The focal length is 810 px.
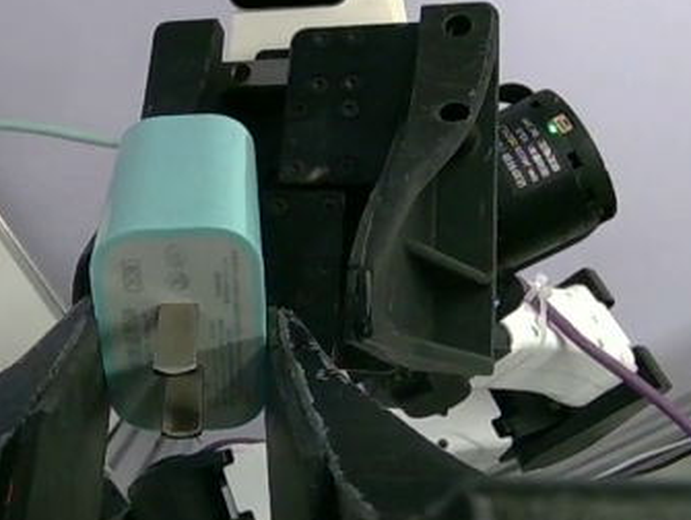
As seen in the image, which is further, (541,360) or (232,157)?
(541,360)

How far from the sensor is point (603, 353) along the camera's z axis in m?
0.50

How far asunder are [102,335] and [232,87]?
137 mm

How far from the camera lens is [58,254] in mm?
818

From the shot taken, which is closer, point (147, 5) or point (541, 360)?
point (541, 360)

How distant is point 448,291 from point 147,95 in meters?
0.10

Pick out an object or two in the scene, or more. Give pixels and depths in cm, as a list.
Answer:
- plug [176,244]: 12.2 cm

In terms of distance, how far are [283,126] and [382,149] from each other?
37mm

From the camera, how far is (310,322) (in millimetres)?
225

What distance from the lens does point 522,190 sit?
0.988ft

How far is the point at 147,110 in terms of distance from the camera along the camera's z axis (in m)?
0.23

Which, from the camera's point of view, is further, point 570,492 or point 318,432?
point 318,432

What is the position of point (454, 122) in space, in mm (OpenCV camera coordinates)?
(26, -34, 205)

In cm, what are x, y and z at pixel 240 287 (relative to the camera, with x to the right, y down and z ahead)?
(-1.7, 0.4, 12.7)

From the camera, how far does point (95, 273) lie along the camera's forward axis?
0.404 ft

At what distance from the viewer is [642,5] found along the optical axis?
0.73 m

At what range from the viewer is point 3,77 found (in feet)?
2.54

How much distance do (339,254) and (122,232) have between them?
0.369ft
